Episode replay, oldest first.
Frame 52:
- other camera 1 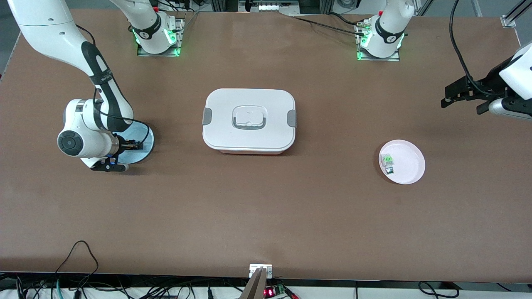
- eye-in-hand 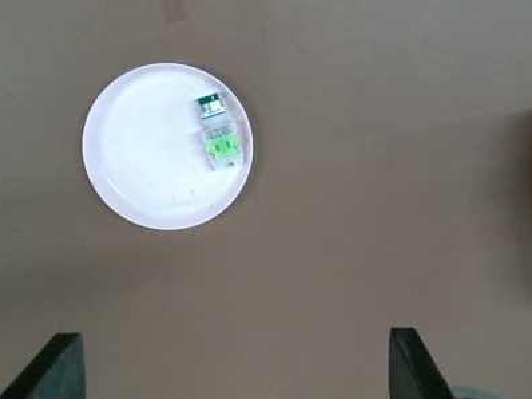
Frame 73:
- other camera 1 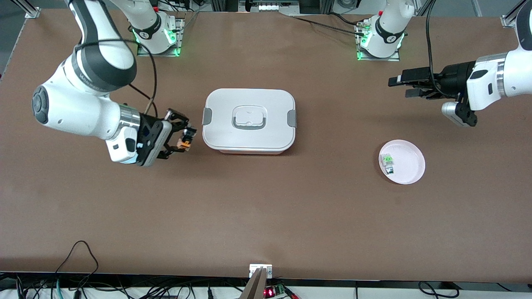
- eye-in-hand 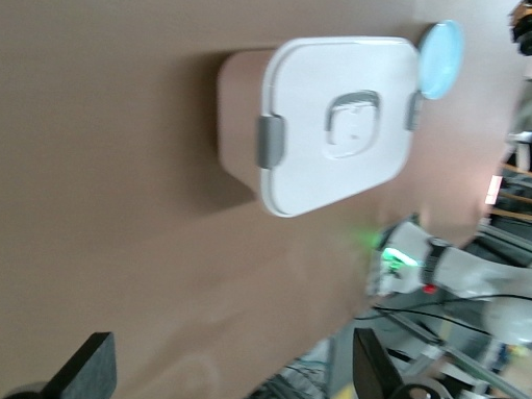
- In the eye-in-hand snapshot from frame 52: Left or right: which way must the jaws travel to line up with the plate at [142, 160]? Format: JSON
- {"estimate": "left"}
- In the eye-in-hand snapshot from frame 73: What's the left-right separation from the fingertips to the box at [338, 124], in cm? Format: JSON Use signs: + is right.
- {"right_cm": 11.6}
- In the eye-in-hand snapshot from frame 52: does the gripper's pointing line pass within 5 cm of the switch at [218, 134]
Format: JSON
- {"estimate": false}
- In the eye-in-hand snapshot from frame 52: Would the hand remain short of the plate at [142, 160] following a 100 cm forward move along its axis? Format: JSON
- {"estimate": false}
